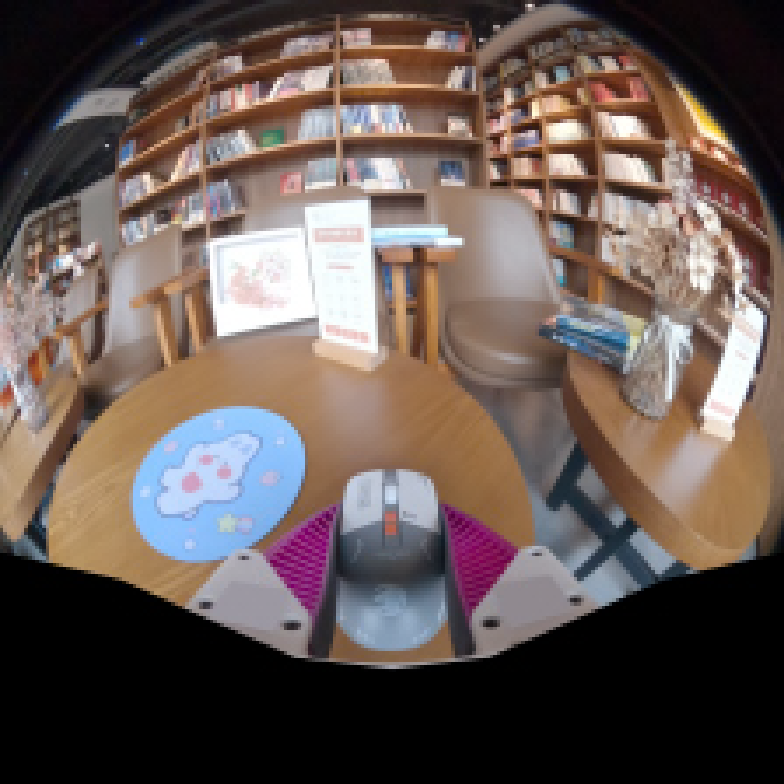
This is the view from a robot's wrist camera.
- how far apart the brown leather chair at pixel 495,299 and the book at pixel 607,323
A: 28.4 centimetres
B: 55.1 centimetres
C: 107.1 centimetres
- B
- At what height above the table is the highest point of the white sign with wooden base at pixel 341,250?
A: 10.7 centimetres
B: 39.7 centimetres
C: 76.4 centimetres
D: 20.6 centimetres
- D
